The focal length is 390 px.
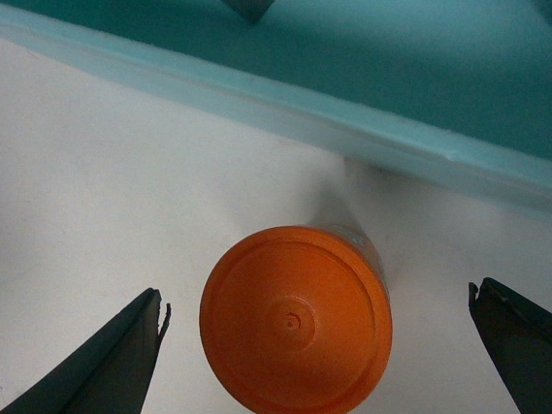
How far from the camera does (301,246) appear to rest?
0.303 ft

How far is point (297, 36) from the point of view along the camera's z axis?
6.77 inches

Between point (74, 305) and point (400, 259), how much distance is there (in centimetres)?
16.2

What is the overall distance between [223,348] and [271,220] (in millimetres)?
85

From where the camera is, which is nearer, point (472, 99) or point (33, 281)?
point (472, 99)

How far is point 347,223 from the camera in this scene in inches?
6.58

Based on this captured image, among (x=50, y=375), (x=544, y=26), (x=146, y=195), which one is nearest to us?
(x=50, y=375)

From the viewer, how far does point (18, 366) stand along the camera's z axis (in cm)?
20.3

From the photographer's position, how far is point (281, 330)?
0.301 feet

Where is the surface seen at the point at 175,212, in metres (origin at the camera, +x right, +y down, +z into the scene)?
(-0.048, 0.003, 0.184)

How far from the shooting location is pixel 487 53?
15.4 cm

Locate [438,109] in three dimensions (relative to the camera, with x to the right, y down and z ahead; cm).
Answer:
(6.6, -4.0, 15.8)

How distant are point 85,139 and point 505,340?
0.647 ft

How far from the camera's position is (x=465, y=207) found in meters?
0.16

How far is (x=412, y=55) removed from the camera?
0.16m
